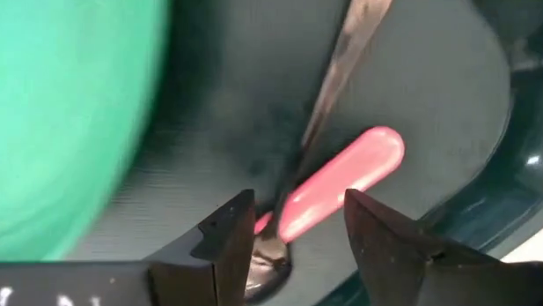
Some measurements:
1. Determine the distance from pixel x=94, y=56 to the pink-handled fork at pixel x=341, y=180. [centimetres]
11.2 centimetres
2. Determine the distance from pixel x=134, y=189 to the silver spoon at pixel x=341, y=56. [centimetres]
10.9 centimetres
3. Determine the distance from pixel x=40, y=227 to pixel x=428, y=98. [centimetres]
18.1 centimetres
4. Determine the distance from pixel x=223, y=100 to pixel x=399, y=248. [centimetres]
8.7 centimetres
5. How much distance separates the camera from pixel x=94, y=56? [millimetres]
114 millimetres
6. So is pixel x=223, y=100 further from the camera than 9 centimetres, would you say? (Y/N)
Y
